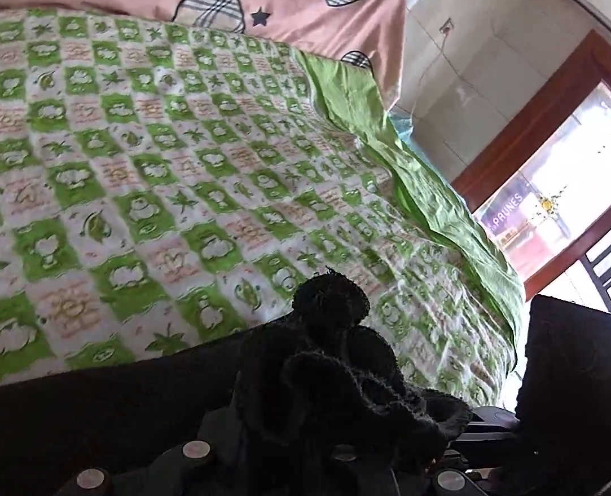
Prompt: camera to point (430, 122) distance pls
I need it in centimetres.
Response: 190.8 cm

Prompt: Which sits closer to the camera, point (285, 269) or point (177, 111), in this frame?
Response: point (285, 269)

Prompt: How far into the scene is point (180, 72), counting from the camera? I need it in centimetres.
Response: 39.9 cm

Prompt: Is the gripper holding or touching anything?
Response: Dark, fuzzy, fabric-like material is bunched up at the gripper, but it is unclear whether it is being held or is part of the gripper.

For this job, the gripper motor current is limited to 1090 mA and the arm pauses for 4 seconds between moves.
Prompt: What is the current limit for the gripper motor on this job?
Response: The gripper motor current is limited to 1090 mA.

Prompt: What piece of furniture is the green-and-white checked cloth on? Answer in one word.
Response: Bed

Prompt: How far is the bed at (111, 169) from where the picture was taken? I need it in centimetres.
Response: 24.8 cm

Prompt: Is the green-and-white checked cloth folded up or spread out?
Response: It is spread out, with some wrinkles towards the right side.

